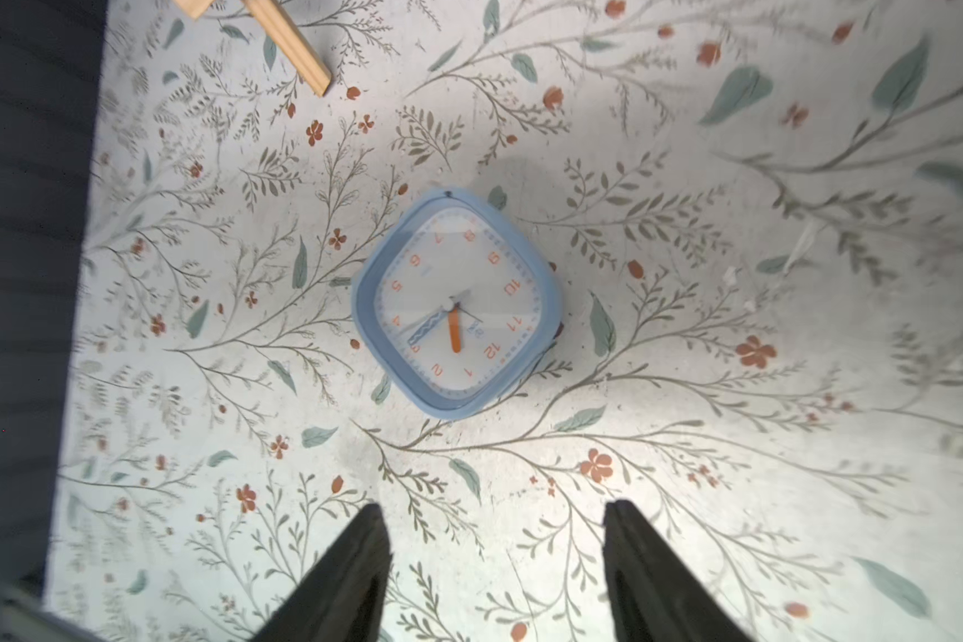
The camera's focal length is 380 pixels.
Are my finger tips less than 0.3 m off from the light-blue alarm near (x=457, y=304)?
Yes
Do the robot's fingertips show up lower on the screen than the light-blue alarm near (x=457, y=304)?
Yes
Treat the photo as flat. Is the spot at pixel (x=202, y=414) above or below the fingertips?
Above
